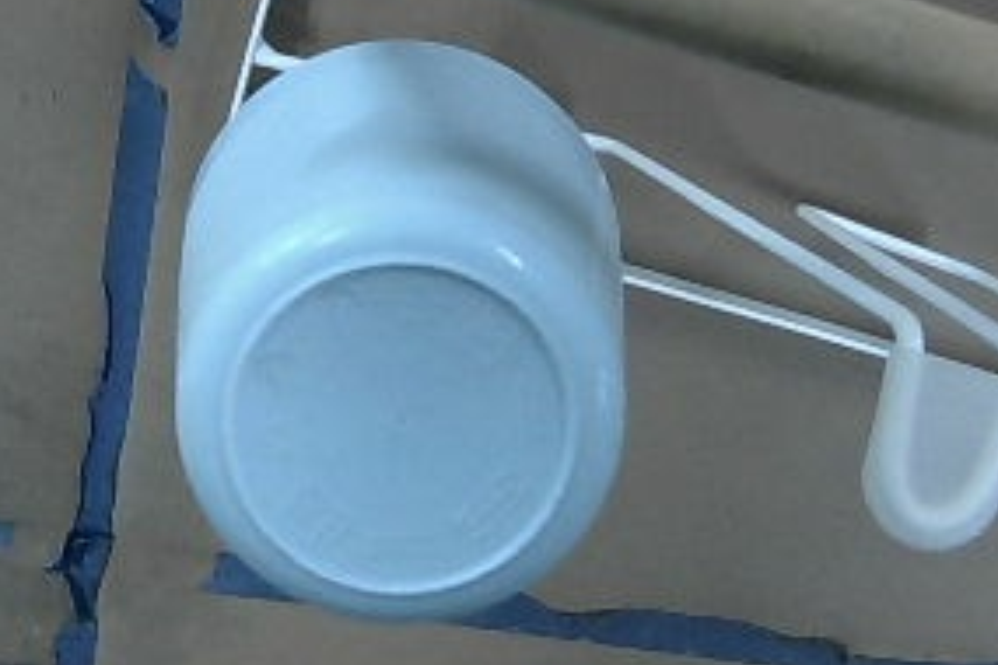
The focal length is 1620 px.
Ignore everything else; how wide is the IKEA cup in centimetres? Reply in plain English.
I'd say 5.7 cm.
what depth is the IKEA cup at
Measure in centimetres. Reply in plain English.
Close to 20.1 cm.
